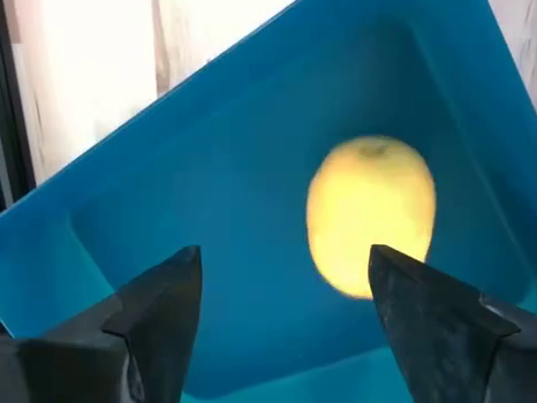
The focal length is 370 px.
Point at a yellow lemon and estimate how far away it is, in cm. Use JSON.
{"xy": [371, 188], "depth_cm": 16.1}
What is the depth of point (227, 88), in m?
0.17
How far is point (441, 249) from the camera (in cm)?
19.7
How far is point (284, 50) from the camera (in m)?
0.16
